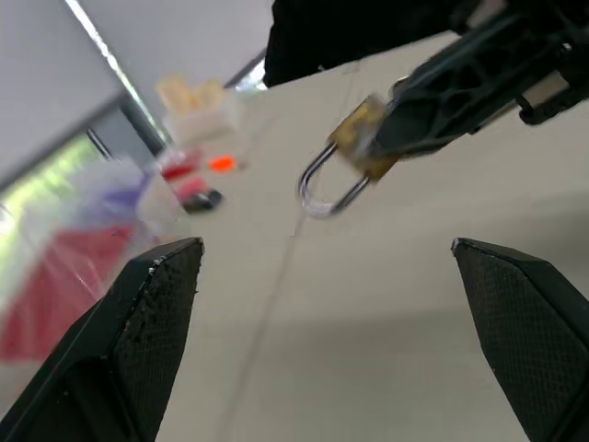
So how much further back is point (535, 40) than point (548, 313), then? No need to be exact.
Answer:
around 0.05 meters
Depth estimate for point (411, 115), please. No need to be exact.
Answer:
around 0.12 meters
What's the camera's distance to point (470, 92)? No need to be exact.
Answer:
around 0.12 meters
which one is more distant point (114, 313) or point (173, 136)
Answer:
point (173, 136)
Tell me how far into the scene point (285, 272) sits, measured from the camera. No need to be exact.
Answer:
around 0.29 meters
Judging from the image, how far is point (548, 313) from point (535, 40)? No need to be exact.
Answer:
around 0.09 meters
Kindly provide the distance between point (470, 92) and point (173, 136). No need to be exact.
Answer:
around 0.69 meters
